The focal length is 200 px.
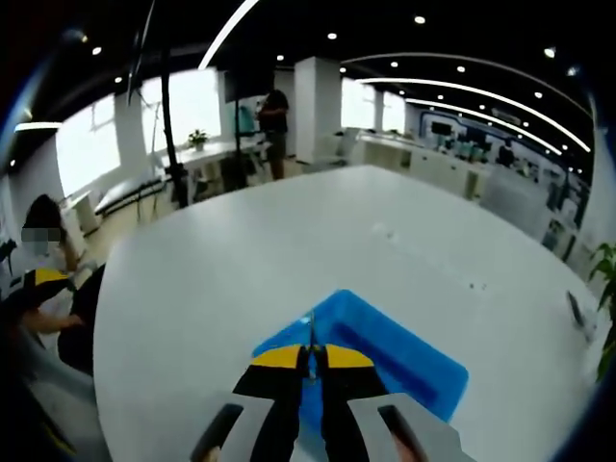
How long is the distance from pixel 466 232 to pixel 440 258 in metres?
0.194

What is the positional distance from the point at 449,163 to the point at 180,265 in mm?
2373

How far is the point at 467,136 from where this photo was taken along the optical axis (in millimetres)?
3115

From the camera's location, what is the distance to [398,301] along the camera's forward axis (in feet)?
0.866

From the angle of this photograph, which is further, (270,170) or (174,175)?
(270,170)

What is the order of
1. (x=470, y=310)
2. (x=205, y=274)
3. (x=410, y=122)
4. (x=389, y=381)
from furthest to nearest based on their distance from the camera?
(x=410, y=122), (x=205, y=274), (x=470, y=310), (x=389, y=381)

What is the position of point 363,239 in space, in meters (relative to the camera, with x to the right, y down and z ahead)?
(0.105, -0.013, 0.396)

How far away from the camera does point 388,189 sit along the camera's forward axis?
2.167 feet

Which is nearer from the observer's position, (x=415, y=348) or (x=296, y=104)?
(x=415, y=348)

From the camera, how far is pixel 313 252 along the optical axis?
36.1 cm

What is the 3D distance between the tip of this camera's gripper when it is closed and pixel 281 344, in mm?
67

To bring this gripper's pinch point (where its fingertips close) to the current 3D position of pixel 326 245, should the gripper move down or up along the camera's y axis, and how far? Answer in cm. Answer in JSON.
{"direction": "up", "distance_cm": 6.1}

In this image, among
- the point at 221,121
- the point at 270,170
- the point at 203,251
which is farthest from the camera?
the point at 221,121

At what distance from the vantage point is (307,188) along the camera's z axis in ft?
2.116

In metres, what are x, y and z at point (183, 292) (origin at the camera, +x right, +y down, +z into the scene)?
(-0.202, 0.073, 0.272)

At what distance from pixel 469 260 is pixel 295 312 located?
1.210 feet

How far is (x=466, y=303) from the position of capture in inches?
9.71

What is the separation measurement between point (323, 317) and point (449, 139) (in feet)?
14.996

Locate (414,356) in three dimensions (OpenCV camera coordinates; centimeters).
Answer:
(10.4, 11.1, 16.3)

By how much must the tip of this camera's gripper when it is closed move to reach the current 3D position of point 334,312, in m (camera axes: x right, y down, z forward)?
(0.022, 0.012, 0.091)

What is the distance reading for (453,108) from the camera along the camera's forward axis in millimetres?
3256

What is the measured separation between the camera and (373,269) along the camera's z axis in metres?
0.324

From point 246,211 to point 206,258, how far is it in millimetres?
198

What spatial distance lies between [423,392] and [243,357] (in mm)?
203

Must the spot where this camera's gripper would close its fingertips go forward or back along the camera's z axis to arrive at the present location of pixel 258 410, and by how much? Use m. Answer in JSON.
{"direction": "back", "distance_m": 0.079}

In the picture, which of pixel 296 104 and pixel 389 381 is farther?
pixel 296 104

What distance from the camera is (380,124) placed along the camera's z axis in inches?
162.72
